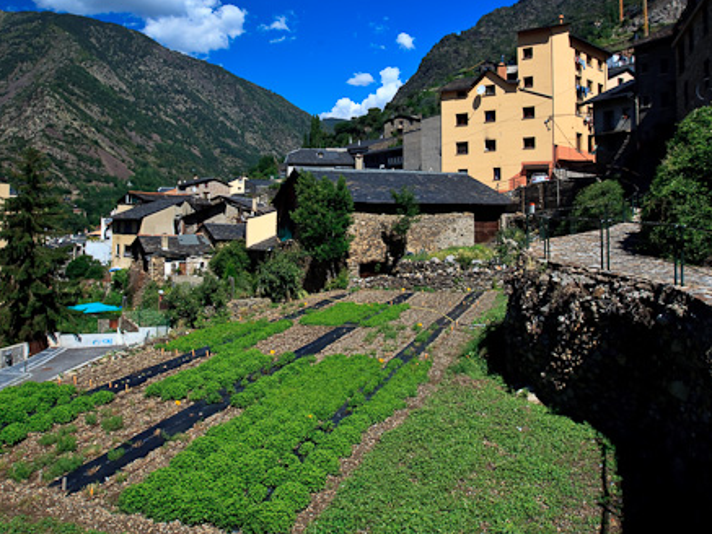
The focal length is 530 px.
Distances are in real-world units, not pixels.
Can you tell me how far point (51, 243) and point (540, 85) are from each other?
164ft

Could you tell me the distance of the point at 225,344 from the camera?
58.3ft

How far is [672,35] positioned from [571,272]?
84.5ft

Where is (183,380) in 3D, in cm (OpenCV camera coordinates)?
(-435, 274, 1362)

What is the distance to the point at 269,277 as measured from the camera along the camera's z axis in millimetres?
26381

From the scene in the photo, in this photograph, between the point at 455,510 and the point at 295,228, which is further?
the point at 295,228

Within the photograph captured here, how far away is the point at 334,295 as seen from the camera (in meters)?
25.4

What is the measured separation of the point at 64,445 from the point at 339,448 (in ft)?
17.9

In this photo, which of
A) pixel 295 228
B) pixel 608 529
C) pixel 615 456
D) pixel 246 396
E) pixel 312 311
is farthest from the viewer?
pixel 295 228

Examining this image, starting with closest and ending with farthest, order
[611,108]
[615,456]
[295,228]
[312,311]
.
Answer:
[615,456] → [312,311] → [295,228] → [611,108]

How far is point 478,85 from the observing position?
3931 centimetres

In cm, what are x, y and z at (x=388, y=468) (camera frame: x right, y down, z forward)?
(51, 317, 903)

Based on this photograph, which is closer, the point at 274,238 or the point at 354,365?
the point at 354,365

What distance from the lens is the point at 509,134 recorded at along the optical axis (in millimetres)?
38850

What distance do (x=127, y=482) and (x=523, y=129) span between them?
1423 inches

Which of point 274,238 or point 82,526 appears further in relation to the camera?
point 274,238

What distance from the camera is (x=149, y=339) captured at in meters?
21.7

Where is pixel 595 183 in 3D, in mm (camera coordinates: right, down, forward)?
(12648, -4610, 27820)

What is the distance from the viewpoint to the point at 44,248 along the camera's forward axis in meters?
26.2

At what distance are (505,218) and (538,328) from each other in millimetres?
19815

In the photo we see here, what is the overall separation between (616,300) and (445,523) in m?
4.87

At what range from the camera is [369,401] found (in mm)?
11951

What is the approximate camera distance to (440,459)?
30.1 feet
